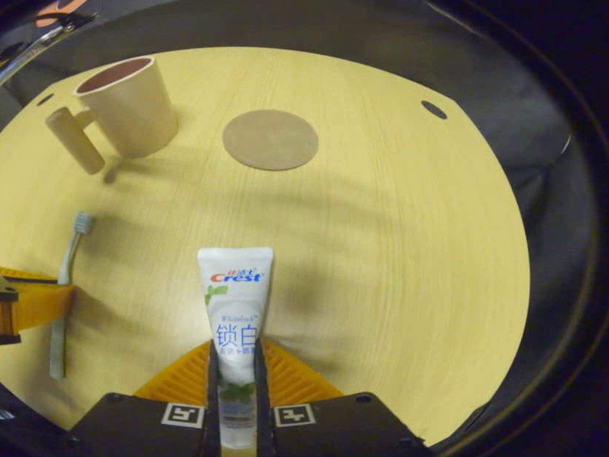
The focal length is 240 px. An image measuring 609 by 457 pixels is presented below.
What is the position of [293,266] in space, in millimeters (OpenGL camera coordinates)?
(-8, -32, -177)

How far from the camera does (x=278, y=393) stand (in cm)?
7.8

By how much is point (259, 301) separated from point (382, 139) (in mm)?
248

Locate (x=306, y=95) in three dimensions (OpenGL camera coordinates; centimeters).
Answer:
(1.7, 20.1, -27.4)

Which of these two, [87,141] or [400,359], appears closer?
[87,141]

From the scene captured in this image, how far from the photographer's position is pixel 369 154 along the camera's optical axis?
245 mm

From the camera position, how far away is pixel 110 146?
7.33 inches

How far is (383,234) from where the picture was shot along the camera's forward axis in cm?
20.7

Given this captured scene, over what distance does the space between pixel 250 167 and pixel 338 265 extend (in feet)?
0.40

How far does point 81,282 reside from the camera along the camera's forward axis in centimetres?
13.0

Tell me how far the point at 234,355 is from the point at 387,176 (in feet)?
0.75

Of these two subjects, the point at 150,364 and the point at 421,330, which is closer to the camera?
the point at 150,364

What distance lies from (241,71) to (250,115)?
146mm

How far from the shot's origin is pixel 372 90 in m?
0.33

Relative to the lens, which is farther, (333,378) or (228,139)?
(228,139)

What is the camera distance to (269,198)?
0.20 meters

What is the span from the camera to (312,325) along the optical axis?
0.538 feet

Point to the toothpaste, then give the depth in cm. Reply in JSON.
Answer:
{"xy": [235, 303], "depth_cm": 13.3}
